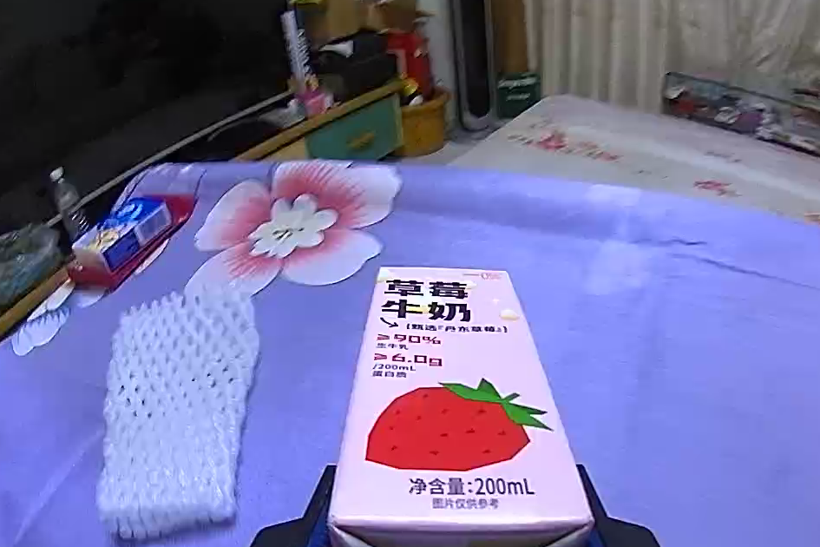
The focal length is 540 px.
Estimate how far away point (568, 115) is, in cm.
213.7
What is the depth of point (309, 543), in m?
0.085
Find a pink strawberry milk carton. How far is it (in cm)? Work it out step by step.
Pixel: (458, 406)
Opposite edges: (342, 449), (570, 452)
Size in the image = √((570 - 342)² + (452 - 449)²) = 228 px
Actual size ≈ 4.5 cm
Distance = focal length · actual size / size in the image = 540 · 4.5 / 228 = 10.7 cm
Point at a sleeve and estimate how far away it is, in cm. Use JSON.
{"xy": [180, 415], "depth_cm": 22.6}
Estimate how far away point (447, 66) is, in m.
2.236
